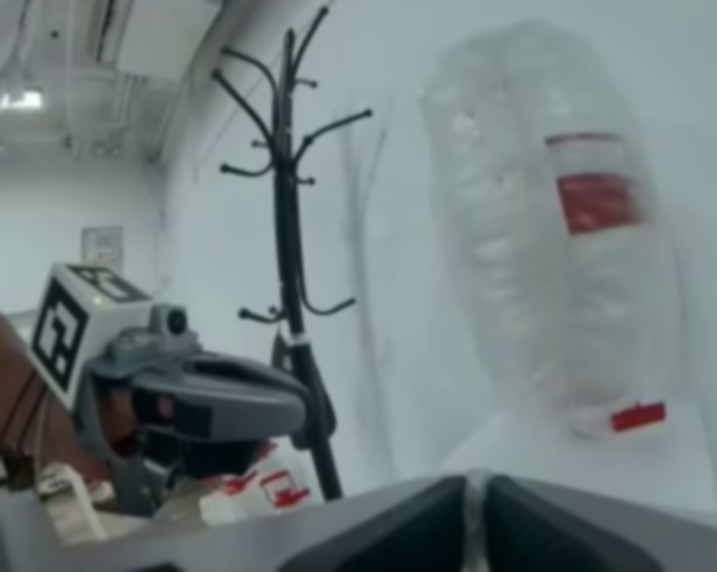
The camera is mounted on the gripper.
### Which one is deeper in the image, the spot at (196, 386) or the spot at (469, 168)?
The spot at (469, 168)

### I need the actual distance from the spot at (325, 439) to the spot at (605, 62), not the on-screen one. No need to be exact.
93 centimeters

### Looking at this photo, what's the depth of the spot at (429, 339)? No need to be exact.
70 centimeters

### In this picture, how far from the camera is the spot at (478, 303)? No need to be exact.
34 centimeters

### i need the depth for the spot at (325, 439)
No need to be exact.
70 centimeters

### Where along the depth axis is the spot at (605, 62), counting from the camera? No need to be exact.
38 centimeters

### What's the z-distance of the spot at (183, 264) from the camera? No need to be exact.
280 centimeters

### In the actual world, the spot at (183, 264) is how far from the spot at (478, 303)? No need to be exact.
296 centimeters

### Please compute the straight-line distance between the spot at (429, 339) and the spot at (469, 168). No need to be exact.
46 centimeters

